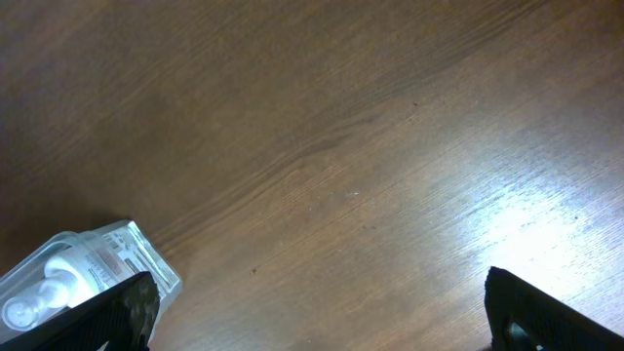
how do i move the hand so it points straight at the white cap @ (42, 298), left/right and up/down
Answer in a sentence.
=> 23.4 cm to the left and 14.2 cm down should do it.
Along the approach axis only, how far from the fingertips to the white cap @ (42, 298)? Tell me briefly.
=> Roughly 13.1 cm ahead of the tips.
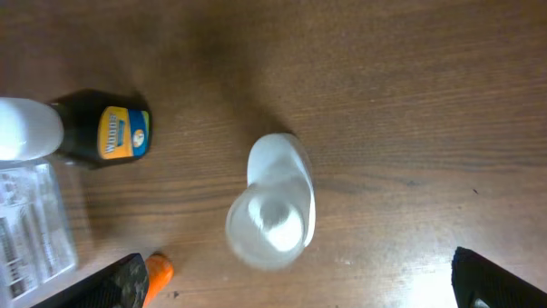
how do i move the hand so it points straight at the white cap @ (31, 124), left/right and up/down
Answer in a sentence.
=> 12.3 cm to the left and 3.0 cm up should do it.
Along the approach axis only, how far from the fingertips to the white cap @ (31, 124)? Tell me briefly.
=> Roughly 6.1 cm ahead of the tips.
